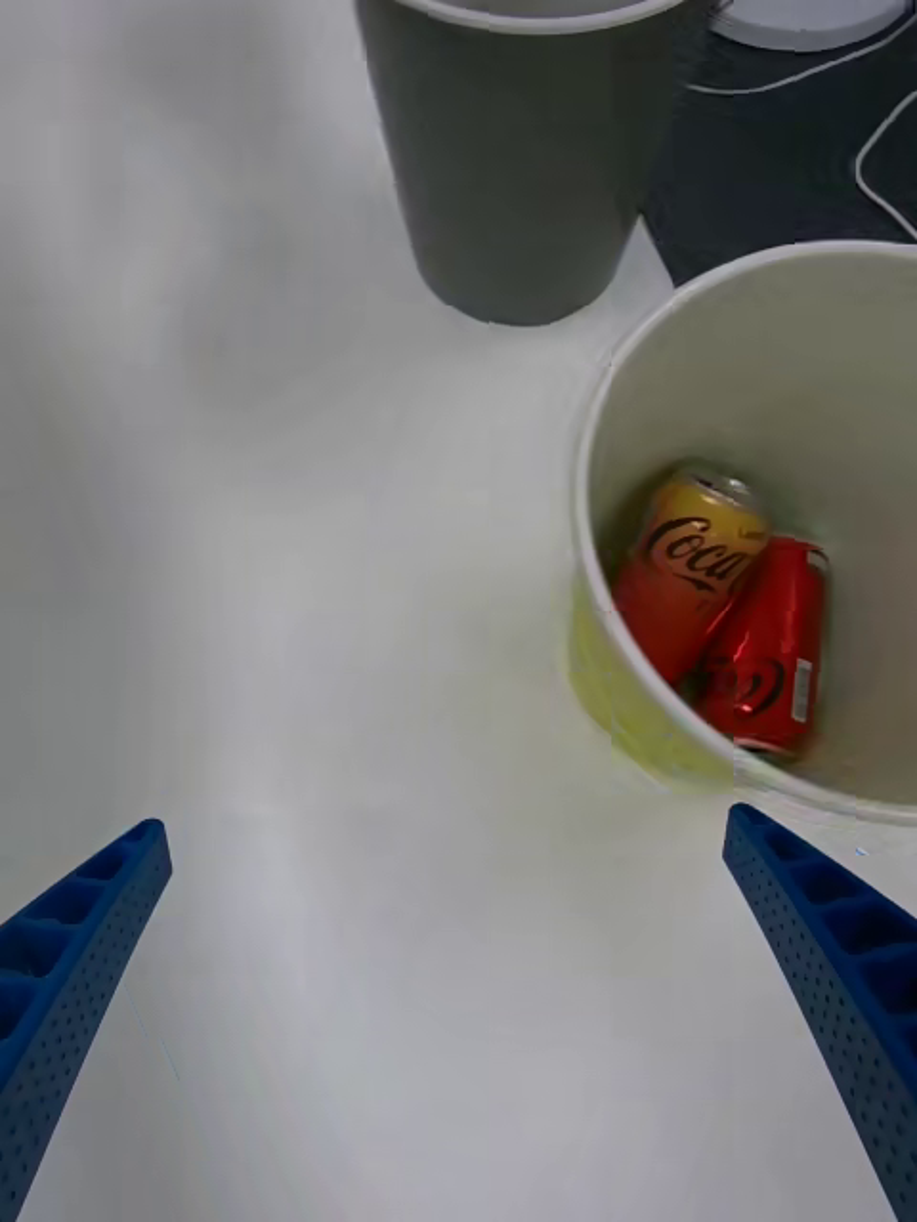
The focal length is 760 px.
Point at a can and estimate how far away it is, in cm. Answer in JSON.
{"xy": [686, 556], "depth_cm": 34.9}
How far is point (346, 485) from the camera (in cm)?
51.2
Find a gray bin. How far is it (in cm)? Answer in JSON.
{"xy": [516, 170], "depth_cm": 39.6}
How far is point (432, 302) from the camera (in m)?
0.551
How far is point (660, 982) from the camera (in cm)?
42.1
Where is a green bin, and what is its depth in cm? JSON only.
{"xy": [597, 575], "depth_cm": 24.1}
